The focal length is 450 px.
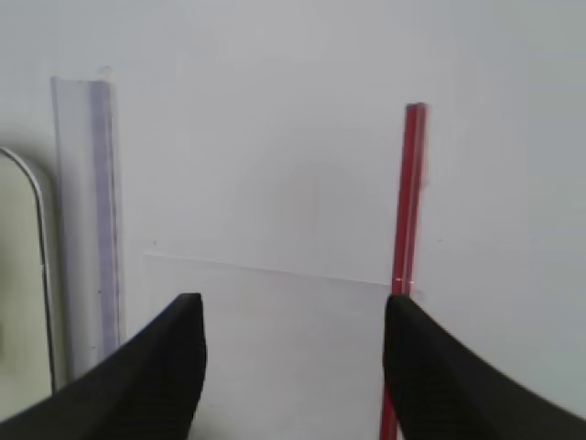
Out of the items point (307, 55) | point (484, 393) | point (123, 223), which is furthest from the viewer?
point (123, 223)

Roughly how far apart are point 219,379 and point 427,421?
0.201m

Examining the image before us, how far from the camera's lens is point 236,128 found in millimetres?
236

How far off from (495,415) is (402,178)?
179 millimetres

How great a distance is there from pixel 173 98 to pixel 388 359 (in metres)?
0.176

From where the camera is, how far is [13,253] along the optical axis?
0.829 feet

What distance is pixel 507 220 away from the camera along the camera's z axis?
24.0 cm

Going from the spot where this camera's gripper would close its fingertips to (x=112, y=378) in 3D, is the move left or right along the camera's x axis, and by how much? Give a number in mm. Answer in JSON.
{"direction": "left", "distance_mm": 32}

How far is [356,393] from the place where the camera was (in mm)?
263

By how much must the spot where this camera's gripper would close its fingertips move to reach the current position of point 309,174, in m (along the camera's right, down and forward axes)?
(0.008, -0.050, 0.120)

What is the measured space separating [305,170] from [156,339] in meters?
0.158

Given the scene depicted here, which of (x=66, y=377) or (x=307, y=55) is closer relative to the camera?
(x=307, y=55)

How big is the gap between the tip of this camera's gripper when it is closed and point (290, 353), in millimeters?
150

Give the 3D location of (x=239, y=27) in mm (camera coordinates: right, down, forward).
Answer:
(-28, -90, 226)

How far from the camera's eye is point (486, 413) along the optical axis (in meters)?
0.067

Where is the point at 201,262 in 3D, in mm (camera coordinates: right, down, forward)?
(-53, 32, 251)

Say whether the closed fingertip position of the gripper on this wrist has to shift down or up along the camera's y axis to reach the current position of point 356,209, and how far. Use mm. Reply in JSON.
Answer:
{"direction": "up", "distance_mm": 31}

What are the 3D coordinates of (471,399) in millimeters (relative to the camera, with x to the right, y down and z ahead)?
(28, 31, 72)

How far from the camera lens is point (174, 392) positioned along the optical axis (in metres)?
0.093

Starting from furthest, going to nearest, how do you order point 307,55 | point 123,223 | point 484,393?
1. point 123,223
2. point 307,55
3. point 484,393

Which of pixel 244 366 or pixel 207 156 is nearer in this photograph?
pixel 207 156

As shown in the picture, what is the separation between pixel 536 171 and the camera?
0.769 feet

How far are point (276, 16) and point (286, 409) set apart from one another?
0.219 m

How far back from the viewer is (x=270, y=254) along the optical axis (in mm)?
248

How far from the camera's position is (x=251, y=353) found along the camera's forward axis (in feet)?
0.855

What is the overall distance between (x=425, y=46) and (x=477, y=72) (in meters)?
0.030

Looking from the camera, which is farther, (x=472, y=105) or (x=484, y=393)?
(x=472, y=105)
